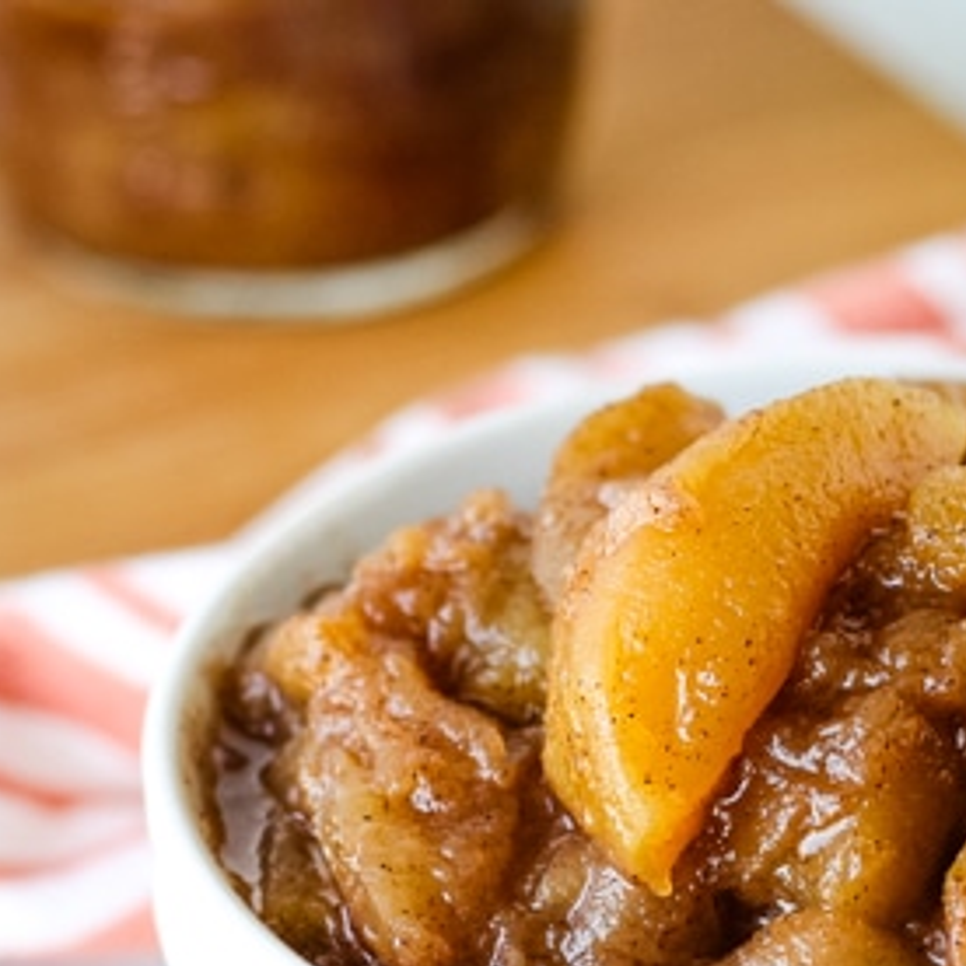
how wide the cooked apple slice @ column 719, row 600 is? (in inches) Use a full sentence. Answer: The cooked apple slice @ column 719, row 600 is roughly 0.8 in across.
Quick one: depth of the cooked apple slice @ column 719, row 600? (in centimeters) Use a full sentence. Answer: Relative to the camera, the cooked apple slice @ column 719, row 600 sits at a depth of 36.7 cm.
